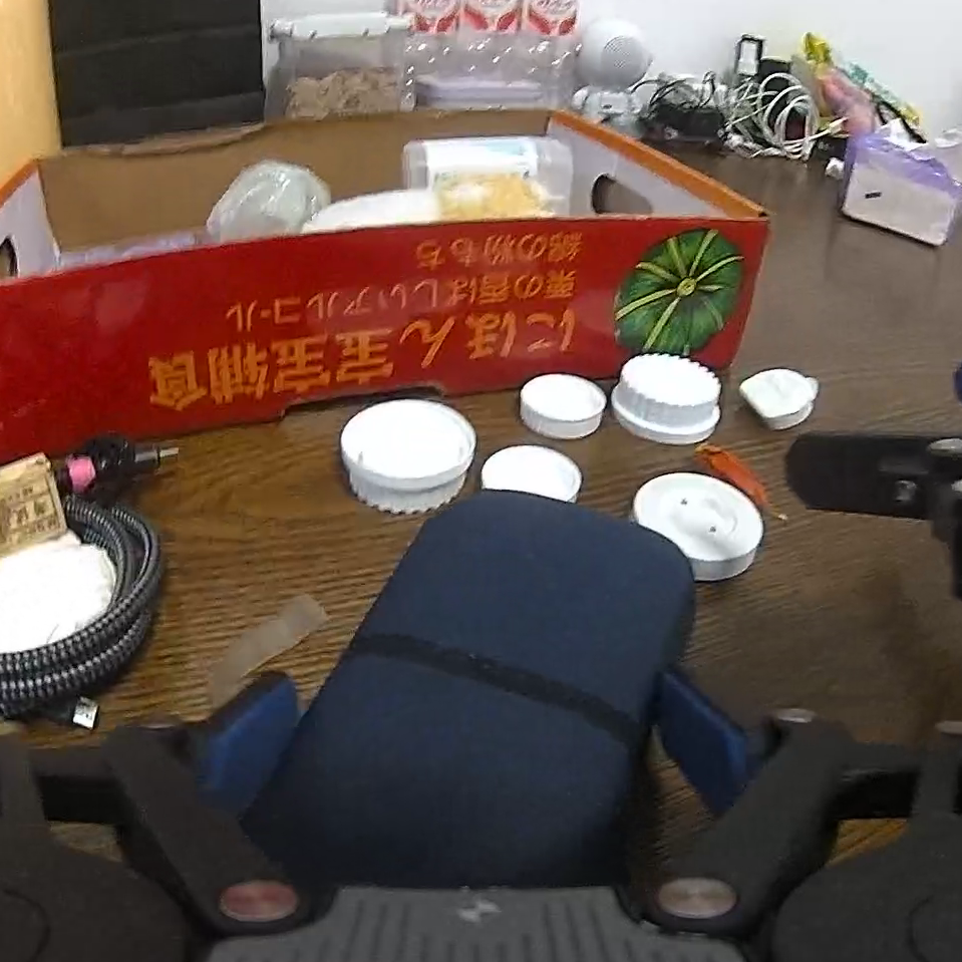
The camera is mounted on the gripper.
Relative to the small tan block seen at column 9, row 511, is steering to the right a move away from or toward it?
away from
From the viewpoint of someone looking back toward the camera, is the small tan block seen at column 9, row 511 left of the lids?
no
